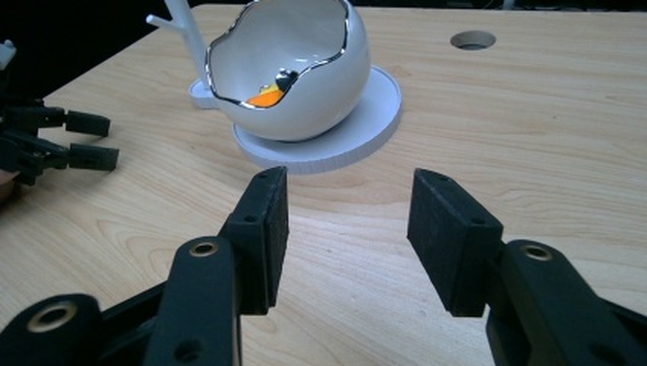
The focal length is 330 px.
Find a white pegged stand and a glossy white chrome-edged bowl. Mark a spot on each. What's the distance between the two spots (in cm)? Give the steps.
White pegged stand: pixel (182, 25), depth ≈ 33.5 cm
Glossy white chrome-edged bowl: pixel (293, 46), depth ≈ 31.9 cm
Difference across the image ≈ 11.8 cm
Depth difference = 33.5 - 31.9 = 1.6 cm
Total distance = √(difference across the image² + depth difference²) = √(11.8² + 1.6²) = 11.9 cm
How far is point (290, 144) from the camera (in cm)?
29.5
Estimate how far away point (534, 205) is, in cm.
22.5
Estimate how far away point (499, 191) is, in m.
0.24
